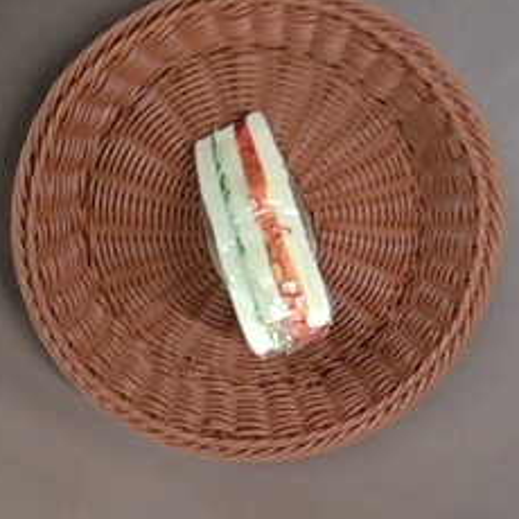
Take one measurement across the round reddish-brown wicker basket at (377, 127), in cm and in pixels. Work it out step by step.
Physical size ≈ 29.1 cm
Edge pixels: (12, 220), (502, 220)
Size in pixels = 502 - 12 = 490 px
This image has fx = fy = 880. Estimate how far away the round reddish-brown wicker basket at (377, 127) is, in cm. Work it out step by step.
Distance = focal length × physical size / size in pixels = 880 × 29.1 / 490 = 52.3 cm
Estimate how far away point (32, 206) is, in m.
0.521
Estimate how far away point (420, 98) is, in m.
0.515
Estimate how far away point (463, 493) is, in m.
0.630
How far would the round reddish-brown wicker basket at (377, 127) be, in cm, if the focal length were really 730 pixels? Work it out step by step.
Distance = focal length × physical size / size in pixels = 730 × 29.1 / 490 = 43.4 cm
